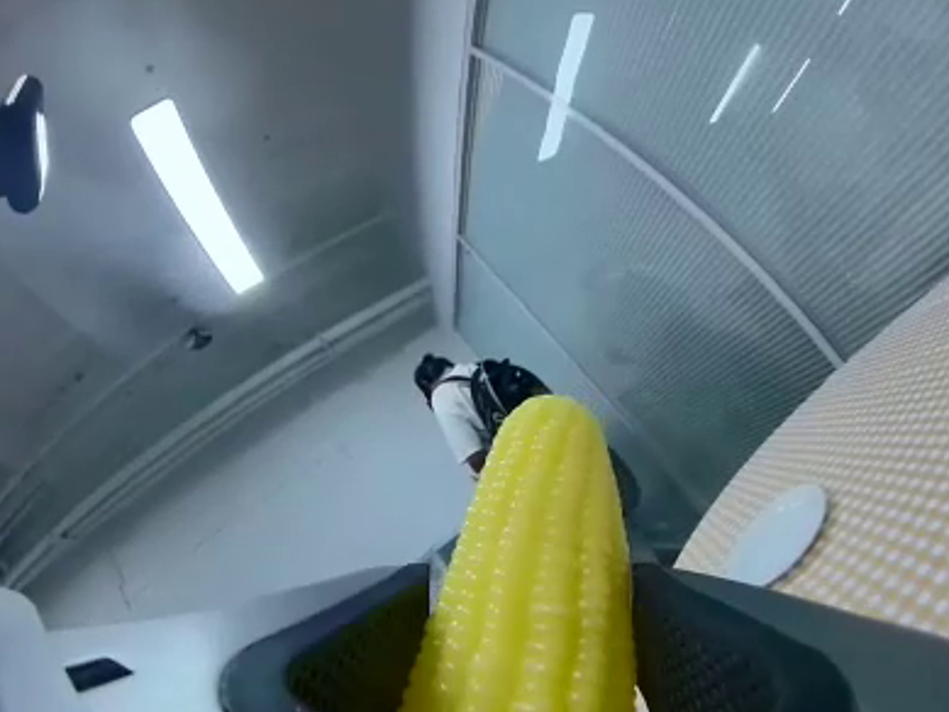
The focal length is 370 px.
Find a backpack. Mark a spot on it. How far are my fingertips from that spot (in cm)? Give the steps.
Where the fingertips would meet: pixel (503, 562), depth ≈ 10.7 cm
Backpack: pixel (501, 384), depth ≈ 153.6 cm
Forward = object depth - fingertip depth = 153.6 - 10.7 = 142.9 cm
Right of the fingertips ≈ -9.9 cm
Down from the fingertips ≈ -7.6 cm
Total distance = √(forward² + right² + down²) = √(142.9² + (-9.9)² + (-7.6)²) = 143.4 cm
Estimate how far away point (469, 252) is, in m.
2.16
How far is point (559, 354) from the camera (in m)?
2.02
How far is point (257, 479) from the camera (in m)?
2.56
